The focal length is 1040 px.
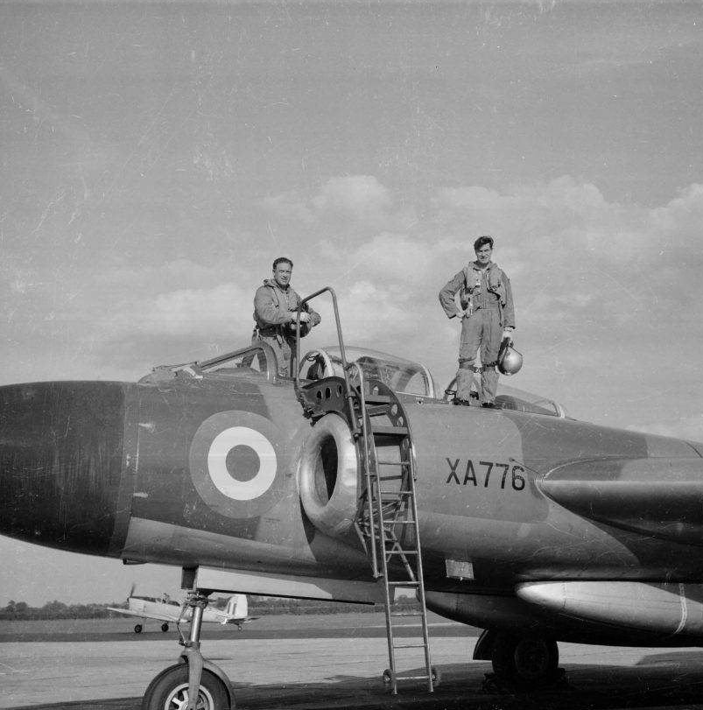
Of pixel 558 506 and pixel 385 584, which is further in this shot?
pixel 558 506

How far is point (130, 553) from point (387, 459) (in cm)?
218

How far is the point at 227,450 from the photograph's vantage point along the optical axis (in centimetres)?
837

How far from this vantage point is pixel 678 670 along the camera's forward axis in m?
16.8

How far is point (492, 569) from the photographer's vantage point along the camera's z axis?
9.39 meters

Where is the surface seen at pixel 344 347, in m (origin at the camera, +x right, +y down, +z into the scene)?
(-0.06, -0.07, 9.07)

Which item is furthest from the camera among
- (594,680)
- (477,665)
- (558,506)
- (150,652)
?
(150,652)

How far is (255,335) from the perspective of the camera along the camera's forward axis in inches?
391

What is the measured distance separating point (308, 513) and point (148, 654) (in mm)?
15015

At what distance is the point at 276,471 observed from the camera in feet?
28.0

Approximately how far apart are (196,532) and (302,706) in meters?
3.65

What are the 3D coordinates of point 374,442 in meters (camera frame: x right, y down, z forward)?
(0.18, 0.69, 8.22)

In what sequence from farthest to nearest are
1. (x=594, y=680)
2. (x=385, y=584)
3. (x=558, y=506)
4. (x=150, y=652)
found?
1. (x=150, y=652)
2. (x=594, y=680)
3. (x=558, y=506)
4. (x=385, y=584)

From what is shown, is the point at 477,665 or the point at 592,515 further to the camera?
the point at 477,665

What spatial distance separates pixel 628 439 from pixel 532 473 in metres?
1.67

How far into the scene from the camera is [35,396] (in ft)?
26.0

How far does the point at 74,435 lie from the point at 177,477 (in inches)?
33.8

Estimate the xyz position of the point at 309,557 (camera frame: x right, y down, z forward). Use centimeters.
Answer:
(-35, 169, 869)

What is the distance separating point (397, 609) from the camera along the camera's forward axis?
43684 millimetres

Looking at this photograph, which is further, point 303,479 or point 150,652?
point 150,652

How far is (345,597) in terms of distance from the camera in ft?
30.1

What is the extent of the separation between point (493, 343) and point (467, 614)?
2.87 metres

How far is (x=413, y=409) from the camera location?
29.3 feet
